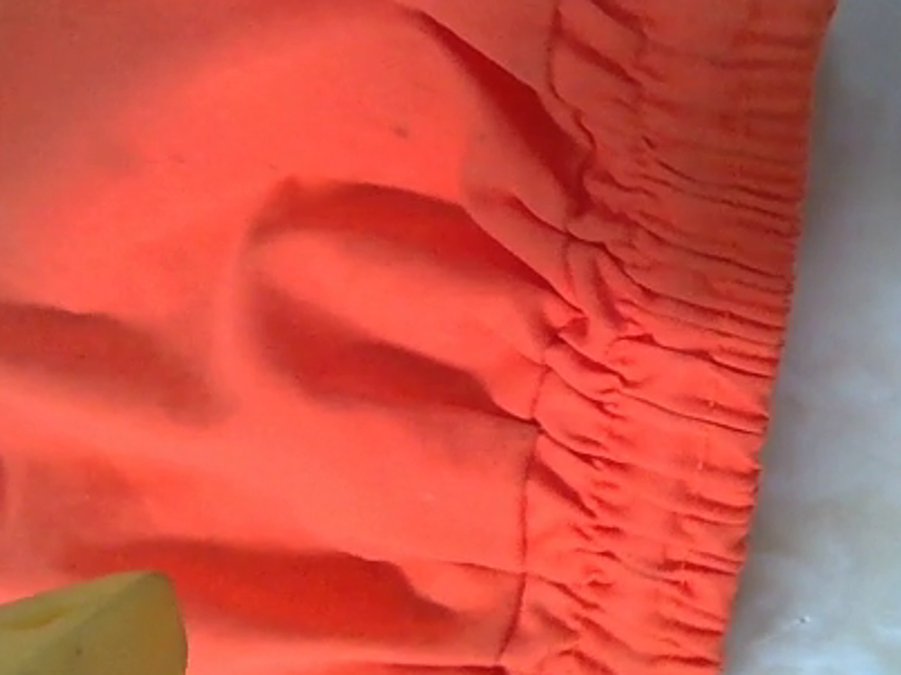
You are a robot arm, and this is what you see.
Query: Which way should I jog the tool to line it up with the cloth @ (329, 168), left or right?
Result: Should be left.
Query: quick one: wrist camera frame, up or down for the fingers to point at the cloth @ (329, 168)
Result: It's up.
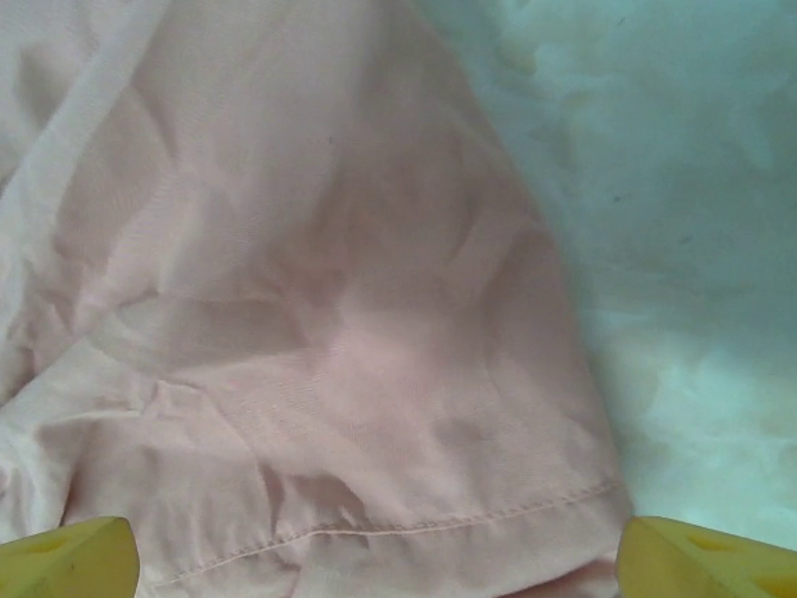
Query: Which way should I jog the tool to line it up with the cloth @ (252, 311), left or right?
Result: Should be left.
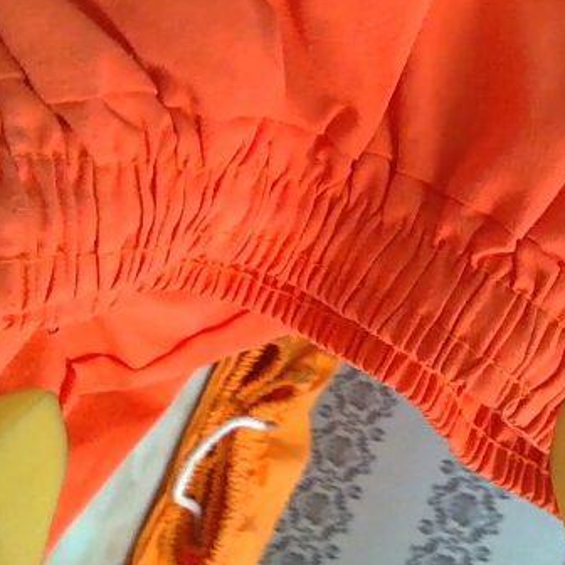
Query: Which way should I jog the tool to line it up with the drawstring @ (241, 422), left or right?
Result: Should be left.
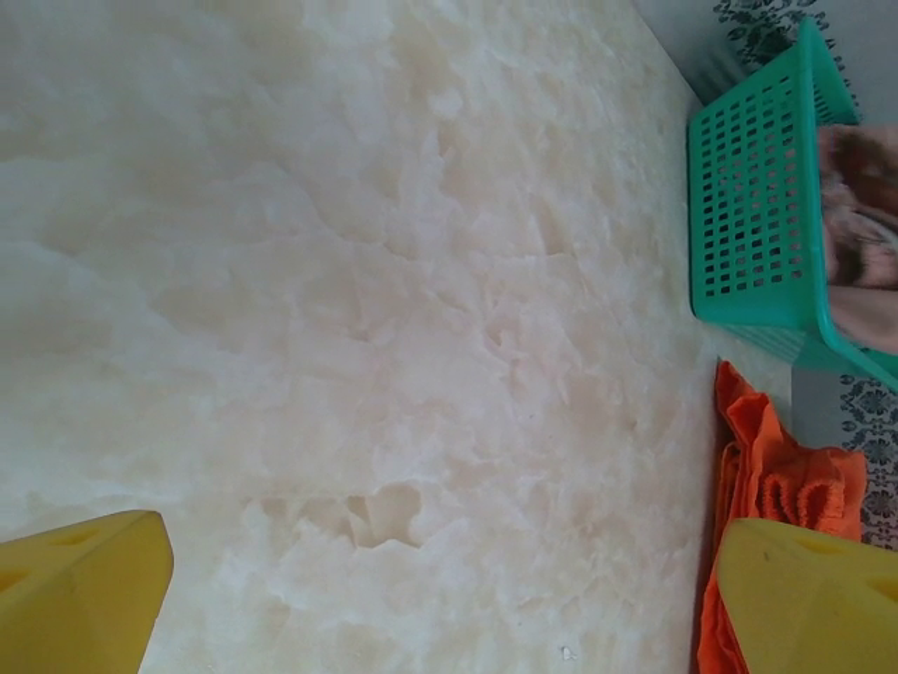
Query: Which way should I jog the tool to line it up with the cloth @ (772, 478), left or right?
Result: Should be right.
